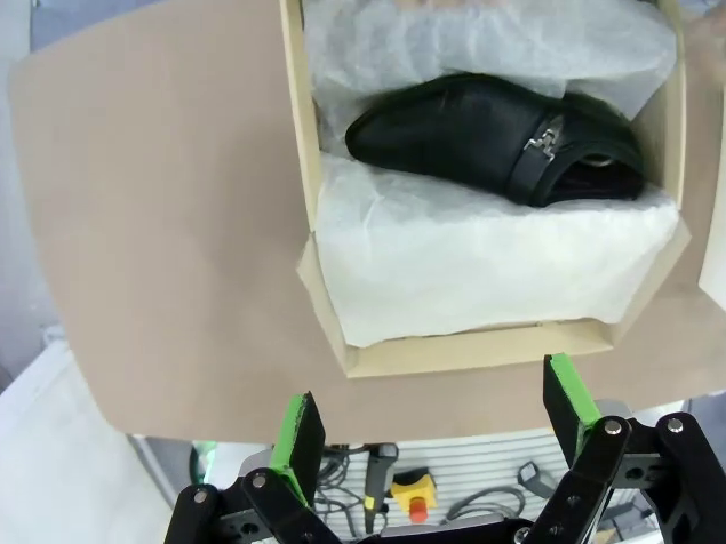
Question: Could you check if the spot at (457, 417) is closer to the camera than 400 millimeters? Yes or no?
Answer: No

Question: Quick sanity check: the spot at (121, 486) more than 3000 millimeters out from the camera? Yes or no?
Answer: No

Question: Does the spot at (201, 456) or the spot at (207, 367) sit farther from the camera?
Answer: The spot at (201, 456)

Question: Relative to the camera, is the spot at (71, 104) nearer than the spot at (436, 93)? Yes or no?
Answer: No

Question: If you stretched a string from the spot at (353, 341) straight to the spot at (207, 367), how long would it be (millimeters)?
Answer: 217 millimeters

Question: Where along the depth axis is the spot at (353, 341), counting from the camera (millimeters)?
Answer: 462 millimeters

